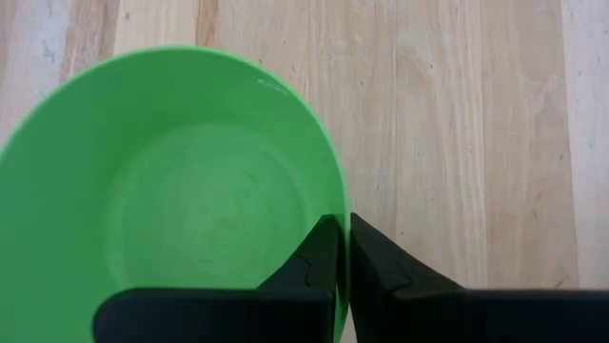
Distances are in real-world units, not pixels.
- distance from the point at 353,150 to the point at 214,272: 7.9 centimetres
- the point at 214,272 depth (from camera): 13.0 centimetres
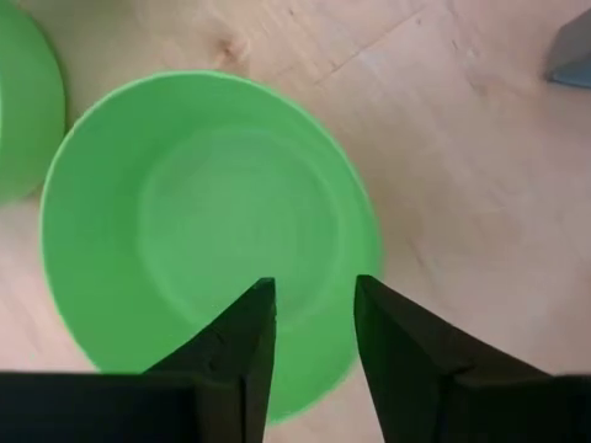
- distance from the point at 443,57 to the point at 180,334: 14.4 centimetres
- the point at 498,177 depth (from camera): 13.7 centimetres
